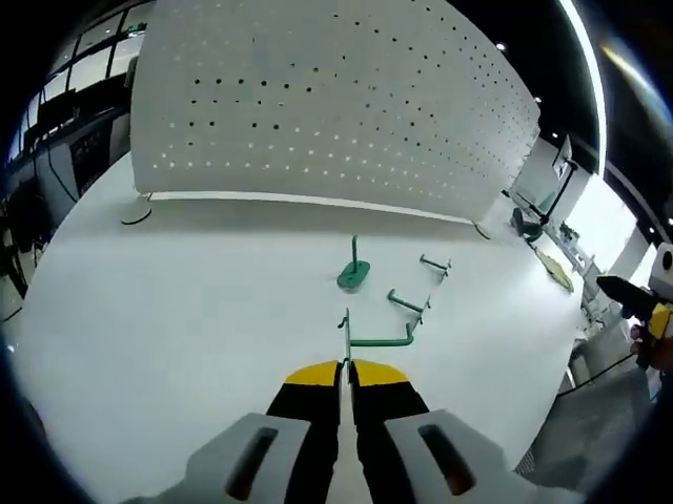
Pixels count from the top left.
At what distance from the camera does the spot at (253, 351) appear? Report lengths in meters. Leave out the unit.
0.142

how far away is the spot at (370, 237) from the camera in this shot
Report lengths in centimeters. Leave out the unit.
29.4

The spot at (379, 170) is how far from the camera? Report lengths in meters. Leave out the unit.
0.310

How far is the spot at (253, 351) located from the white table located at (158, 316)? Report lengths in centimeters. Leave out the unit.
8.6

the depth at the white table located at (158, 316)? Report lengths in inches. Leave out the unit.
5.0

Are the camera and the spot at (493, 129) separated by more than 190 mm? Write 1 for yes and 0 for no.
1

